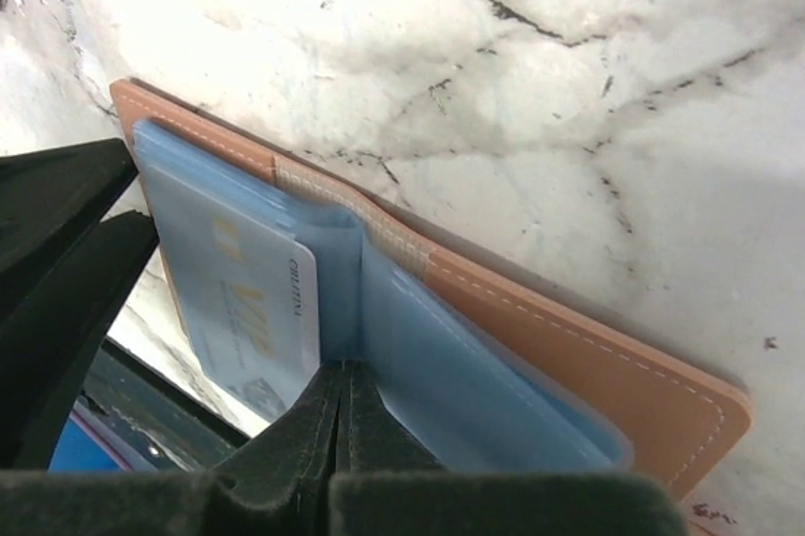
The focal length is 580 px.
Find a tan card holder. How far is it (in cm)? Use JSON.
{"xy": [682, 418], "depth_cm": 9.5}
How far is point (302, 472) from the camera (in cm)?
7.8
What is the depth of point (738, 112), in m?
0.07
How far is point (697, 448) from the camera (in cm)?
9.7
